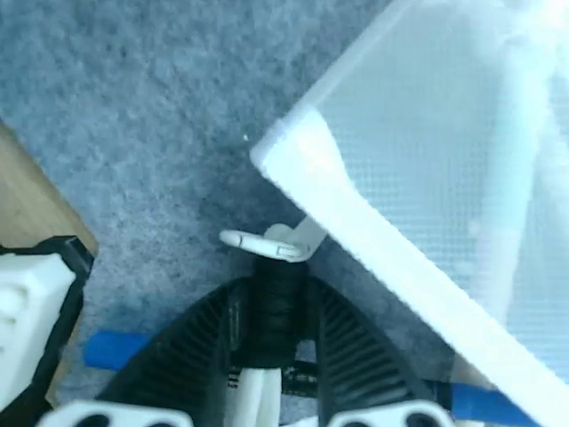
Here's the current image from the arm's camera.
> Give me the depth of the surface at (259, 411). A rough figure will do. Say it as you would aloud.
one hundred six millimetres
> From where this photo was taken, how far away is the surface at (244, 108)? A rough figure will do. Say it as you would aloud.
one hundred fifteen millimetres
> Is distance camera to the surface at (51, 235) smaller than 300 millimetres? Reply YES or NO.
YES
